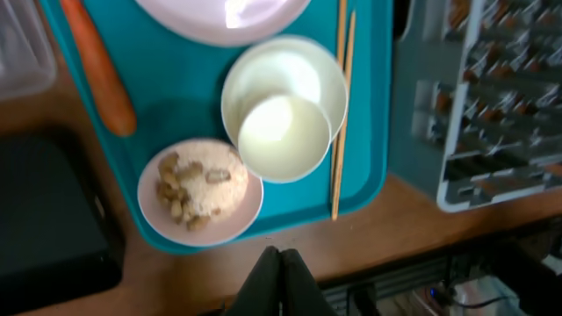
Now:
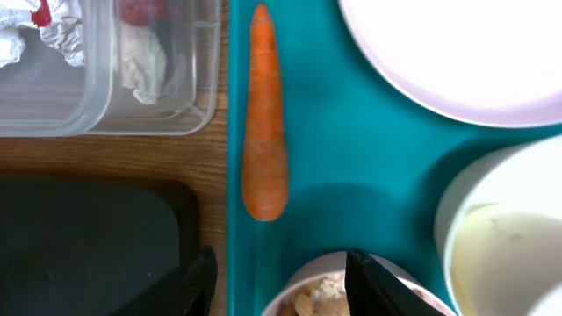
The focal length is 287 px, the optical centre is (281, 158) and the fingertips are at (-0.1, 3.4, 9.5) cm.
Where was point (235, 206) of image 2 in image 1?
[101, 131]
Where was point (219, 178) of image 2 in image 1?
[82, 116]
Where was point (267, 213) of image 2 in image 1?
[126, 130]
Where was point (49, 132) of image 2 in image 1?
out of view
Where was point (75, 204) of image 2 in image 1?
out of view
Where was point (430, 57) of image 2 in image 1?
out of view
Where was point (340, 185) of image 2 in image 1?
[168, 100]
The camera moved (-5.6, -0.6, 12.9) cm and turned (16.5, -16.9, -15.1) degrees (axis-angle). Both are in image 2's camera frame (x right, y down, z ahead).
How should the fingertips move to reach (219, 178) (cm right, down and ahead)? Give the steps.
Match in image 1: (82, 116)
Lens distortion: small, but the point shifts too little to triangulate reliably
Depth ≈ 19.9 cm
Right of the camera = (x - centre x) * depth / focal length = (219 - 281) * 19.9 / 287 = -4.3 cm
Down from the camera = (y - centre y) * depth / focal length = (178 - 158) * 19.9 / 287 = 1.4 cm
Offset = (right, down, depth) - fingertips = (-4.3, 1.4, 19.9) - (-0.1, 3.4, 9.5) = (-4.2, -2.0, 10.4) cm
Between the fingers? no
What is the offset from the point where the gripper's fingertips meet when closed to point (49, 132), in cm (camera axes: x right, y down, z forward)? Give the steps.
Match in image 1: out of view, so can't triangulate
Depth ≈ 9.4 cm
Right of the camera = (x - centre x) * depth / focal length = (49 - 281) * 9.4 / 287 = -7.6 cm
Down from the camera = (y - centre y) * depth / focal length = (132 - 158) * 9.4 / 287 = -0.9 cm
Offset = (right, down, depth) - fingertips = (-7.6, -0.9, 9.4) - (-0.1, 3.4, 9.5) = (-7.5, -4.3, -0.1) cm
Between the fingers? no
